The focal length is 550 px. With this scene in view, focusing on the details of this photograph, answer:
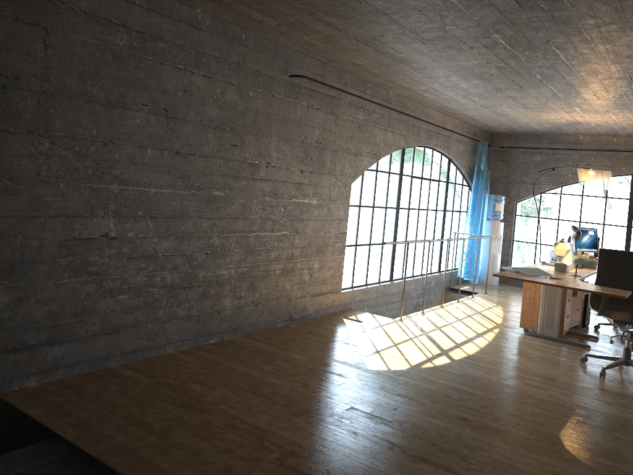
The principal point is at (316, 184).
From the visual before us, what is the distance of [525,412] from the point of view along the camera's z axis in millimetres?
3487

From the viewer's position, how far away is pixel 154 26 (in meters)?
3.69

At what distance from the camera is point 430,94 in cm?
636

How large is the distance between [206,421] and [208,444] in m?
0.25

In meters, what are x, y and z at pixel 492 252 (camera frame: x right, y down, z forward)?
(2.90, 1.11, 8.96)

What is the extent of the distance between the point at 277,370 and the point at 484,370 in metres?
1.67

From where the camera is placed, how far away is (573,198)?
23065 mm

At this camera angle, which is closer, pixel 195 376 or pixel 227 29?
pixel 195 376

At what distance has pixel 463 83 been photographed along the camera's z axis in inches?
220

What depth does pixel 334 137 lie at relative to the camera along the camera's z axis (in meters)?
5.54

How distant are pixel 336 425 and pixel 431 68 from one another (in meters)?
3.32

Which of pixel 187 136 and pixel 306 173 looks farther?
pixel 306 173

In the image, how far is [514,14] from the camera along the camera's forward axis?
3455mm

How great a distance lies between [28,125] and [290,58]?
242cm

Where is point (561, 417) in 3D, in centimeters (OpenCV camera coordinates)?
(156, 148, 346)

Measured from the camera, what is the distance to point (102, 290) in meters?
3.52

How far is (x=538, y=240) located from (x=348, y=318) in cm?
2023

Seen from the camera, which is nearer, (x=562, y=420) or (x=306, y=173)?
(x=562, y=420)

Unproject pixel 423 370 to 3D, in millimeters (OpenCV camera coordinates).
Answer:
(817, 1414, 4156)

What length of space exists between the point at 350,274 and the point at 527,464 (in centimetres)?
1776

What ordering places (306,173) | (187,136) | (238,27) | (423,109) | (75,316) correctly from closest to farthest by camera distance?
(75,316) < (187,136) < (238,27) < (306,173) < (423,109)

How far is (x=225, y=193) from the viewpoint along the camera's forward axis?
171 inches

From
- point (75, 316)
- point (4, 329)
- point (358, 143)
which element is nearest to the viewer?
point (4, 329)
